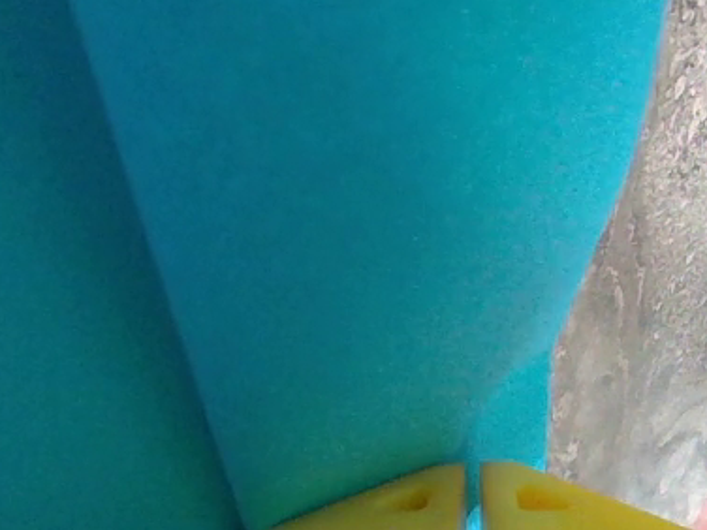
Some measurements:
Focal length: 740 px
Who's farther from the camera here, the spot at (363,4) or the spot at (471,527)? spot at (471,527)
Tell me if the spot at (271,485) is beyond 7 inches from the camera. no
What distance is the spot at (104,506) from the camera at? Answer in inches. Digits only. 2.4
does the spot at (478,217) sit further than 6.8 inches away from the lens no
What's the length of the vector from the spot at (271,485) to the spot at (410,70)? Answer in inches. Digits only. 1.6
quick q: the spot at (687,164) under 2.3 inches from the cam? no
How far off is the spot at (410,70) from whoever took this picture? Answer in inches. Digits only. 2.6
